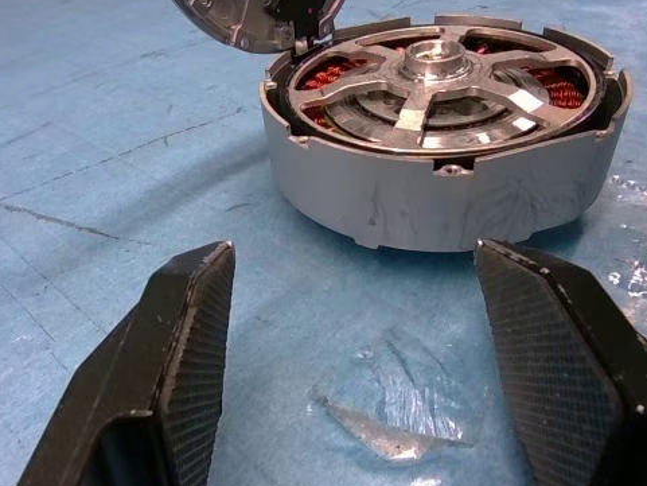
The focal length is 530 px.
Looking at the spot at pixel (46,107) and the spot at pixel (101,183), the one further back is the spot at pixel (46,107).
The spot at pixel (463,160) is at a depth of 11 centimetres.
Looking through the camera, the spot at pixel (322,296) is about 13 centimetres away.
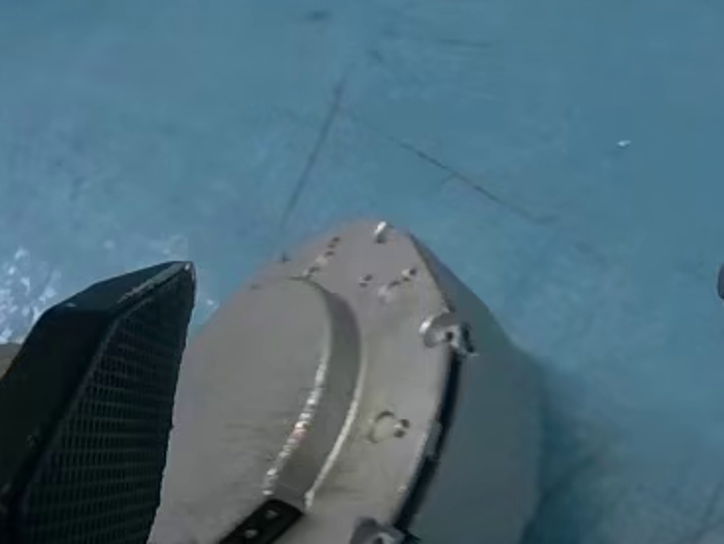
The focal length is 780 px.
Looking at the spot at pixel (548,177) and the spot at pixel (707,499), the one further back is the spot at pixel (548,177).
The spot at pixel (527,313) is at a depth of 19 centimetres.
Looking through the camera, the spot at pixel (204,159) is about 27 centimetres away.
